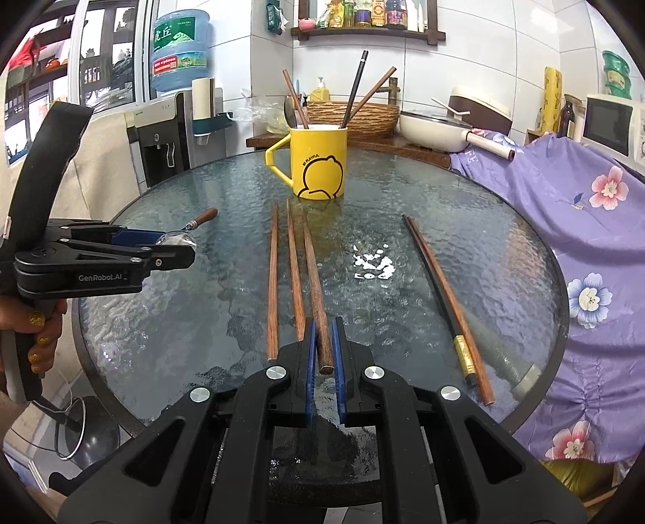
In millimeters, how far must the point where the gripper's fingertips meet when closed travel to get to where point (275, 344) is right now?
46

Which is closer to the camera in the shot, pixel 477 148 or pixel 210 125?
pixel 477 148

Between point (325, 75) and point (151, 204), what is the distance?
115.1 cm

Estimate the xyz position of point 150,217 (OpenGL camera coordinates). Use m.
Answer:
(-0.284, 0.070, -0.335)

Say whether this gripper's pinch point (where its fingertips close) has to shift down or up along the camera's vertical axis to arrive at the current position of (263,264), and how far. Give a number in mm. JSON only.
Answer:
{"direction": "up", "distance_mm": 32}

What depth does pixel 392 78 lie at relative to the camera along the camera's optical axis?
2.940ft

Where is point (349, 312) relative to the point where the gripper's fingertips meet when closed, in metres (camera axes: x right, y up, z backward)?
(0.020, -0.004, -0.058)

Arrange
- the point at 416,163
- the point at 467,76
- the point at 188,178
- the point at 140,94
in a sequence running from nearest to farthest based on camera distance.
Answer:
the point at 188,178
the point at 416,163
the point at 140,94
the point at 467,76

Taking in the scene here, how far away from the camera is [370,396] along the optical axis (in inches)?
2.80

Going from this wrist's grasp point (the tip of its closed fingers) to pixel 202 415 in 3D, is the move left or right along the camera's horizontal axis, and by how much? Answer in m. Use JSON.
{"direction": "left", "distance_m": 0.036}

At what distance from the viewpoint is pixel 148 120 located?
72.5 centimetres

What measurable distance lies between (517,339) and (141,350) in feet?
1.00

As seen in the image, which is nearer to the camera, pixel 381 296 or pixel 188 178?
pixel 381 296

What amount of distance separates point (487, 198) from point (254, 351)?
19.68 inches

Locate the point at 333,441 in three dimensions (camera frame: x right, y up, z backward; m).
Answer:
(0.006, -0.099, -0.108)

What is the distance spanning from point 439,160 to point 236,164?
2.107 ft

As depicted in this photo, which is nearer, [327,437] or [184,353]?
[327,437]

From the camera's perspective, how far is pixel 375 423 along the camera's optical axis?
0.07m

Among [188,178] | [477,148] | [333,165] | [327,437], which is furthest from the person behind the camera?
[477,148]

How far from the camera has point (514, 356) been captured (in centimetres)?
14.1

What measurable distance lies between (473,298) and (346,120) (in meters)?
0.29

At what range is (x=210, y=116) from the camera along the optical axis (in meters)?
0.76

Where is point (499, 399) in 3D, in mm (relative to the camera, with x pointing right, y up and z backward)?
(120, -95, -116)

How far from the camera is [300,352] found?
0.09 metres

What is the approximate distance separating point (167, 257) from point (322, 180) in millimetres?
248

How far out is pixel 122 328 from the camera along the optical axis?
159 mm

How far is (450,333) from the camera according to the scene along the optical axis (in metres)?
0.17
